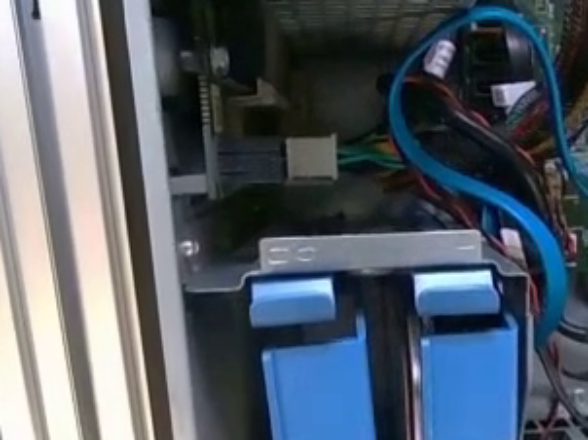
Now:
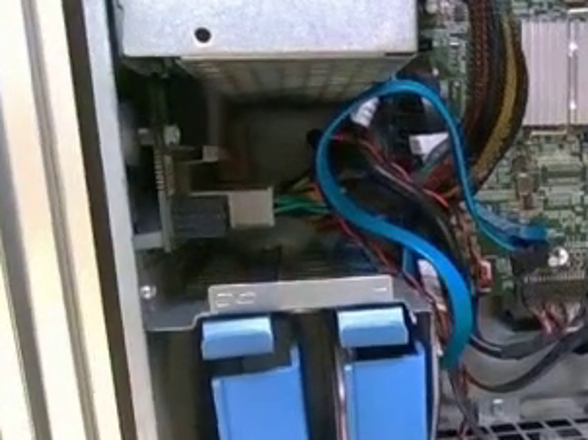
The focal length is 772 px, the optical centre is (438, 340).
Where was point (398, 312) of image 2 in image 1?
[486, 275]
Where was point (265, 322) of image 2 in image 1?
[327, 283]
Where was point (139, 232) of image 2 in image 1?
[178, 174]
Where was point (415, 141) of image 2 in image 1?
[498, 91]
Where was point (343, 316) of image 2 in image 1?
[421, 278]
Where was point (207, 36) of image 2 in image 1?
out of view
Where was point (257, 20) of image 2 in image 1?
out of view
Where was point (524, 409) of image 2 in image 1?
out of view
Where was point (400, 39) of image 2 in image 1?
out of view
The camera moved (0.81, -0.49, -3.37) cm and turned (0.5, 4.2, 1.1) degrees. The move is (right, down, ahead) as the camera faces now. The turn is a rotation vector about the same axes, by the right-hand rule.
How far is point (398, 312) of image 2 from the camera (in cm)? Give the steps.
Match in image 1: (486, 275)
Lens distortion: small
Corrected for the turn = (486, 275) rotated by (-0.5, -4.2, -1.1) degrees = (428, 282)
Shift in x = 428 − 398 = 30 px
Pixels from centre = 428 − 438 = -10 px
Depth = (focal length × move right − pixels from centre × move ahead) / shift = (772 × 0.81 − (-10) × (-3.37)) / 30 = (625.32 − 33.7) / 30 = 591.62 / 30 = 19.7 cm
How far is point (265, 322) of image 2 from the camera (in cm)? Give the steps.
Match in image 1: (327, 283)
Lens distortion: small
Corrected for the turn = (327, 283) rotated by (-0.5, -4.2, -1.1) degrees = (268, 292)
Shift in y = 292 − 322 = -30 px
Pixels from centre = 292 − 340 = -48 px
Depth = (focal length × move down − pixels from centre × move ahead) / shift = (772 × (-0.49) − (-48) × (-3.37)) / (-30) = (-378.28 − 161.76) / (-30) = -540.04 / (-30) = 18.0 cm
